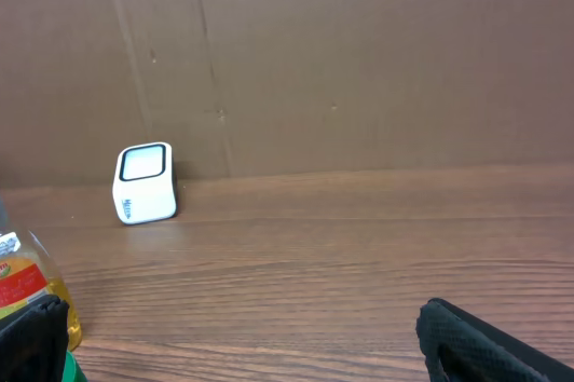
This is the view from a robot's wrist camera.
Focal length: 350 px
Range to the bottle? 27.4 cm.
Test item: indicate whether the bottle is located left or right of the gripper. Left.
